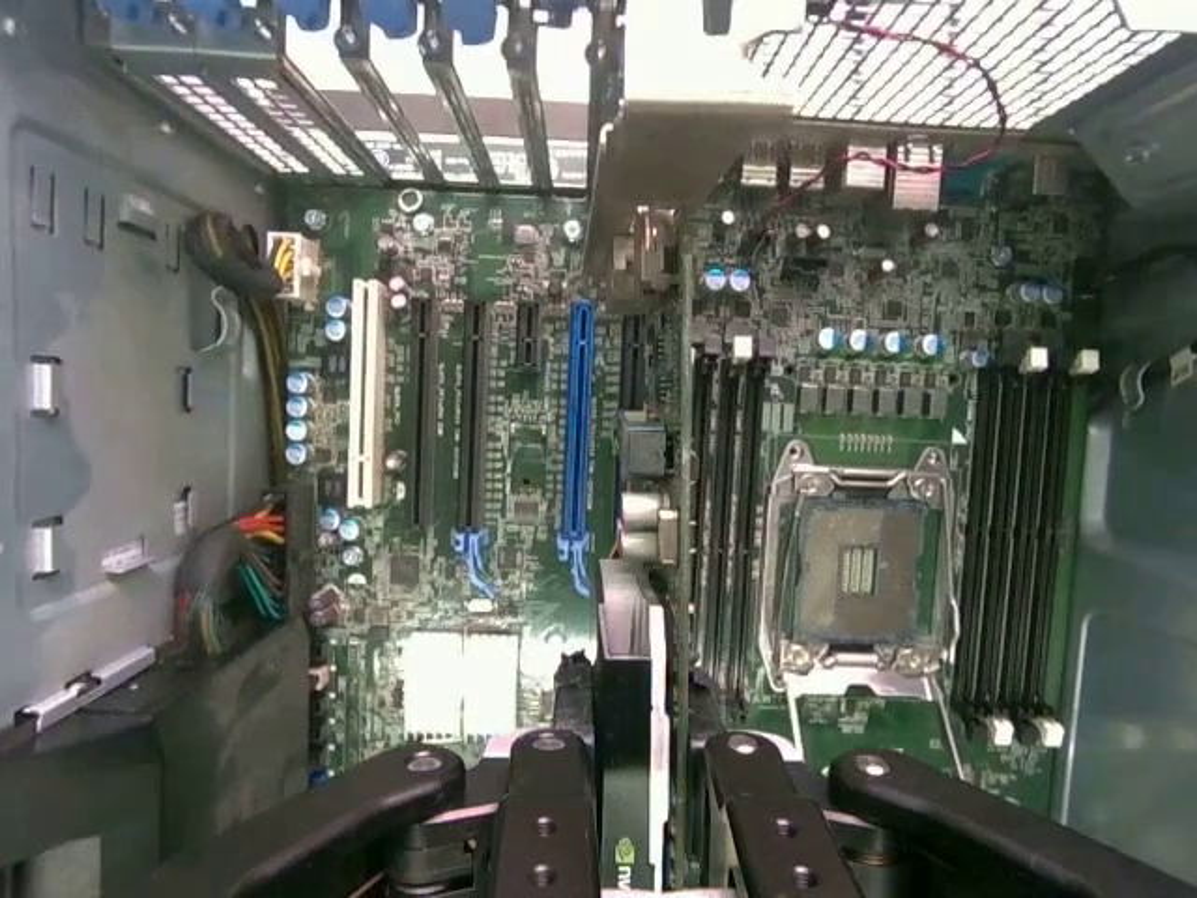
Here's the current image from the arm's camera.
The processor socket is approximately 0.078 m in width.
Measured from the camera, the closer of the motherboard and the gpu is the gpu.
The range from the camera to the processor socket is 0.299 m.
